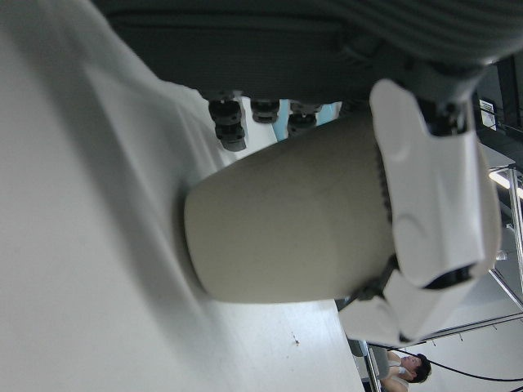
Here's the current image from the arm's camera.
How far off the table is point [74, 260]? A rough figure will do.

approx. 0 inches

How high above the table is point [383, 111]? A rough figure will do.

approx. 3 inches

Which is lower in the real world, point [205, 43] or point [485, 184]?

point [205, 43]

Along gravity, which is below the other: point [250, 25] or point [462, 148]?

point [250, 25]

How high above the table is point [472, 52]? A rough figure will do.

approx. 4 inches

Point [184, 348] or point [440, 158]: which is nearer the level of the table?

point [184, 348]

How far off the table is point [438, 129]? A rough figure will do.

approx. 3 inches

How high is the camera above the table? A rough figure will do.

approx. 3 inches

